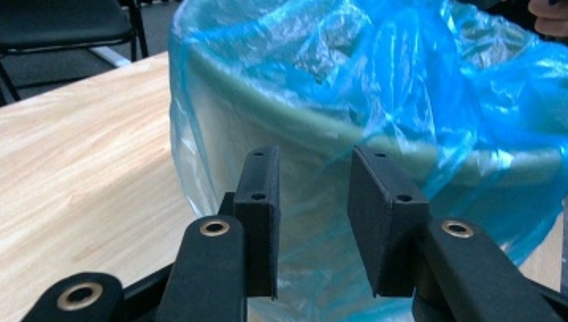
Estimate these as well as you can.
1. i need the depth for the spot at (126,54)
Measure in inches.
Roughly 66.9 inches.
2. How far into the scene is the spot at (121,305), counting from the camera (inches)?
Roughly 2.2 inches.
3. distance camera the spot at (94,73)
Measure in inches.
Roughly 61.3 inches.
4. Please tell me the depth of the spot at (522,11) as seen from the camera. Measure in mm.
Roughly 313 millimeters.
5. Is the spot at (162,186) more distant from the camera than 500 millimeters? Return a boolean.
False
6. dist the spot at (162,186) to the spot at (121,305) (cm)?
Roughly 30.7 centimeters.
